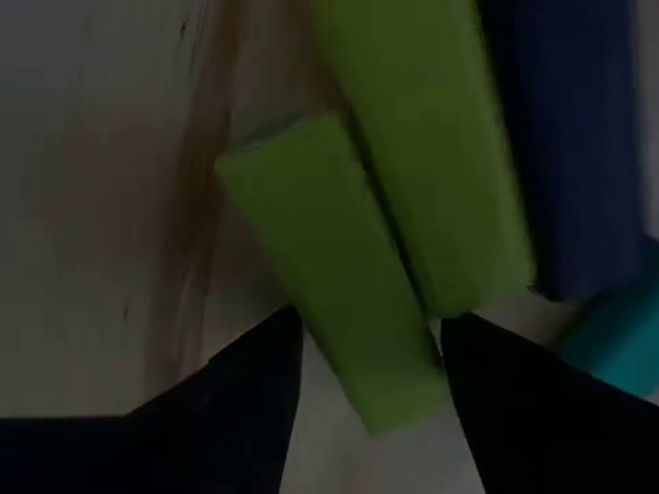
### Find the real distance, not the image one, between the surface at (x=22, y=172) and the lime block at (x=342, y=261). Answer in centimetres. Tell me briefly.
Roughly 6.5 cm in a straight line.

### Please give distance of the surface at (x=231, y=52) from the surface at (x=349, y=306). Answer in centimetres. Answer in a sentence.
It's about 5.4 cm.

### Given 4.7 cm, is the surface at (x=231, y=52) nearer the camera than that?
No

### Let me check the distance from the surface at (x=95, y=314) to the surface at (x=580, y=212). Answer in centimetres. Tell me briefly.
Close to 10.7 cm.

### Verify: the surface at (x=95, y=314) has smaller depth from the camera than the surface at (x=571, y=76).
No

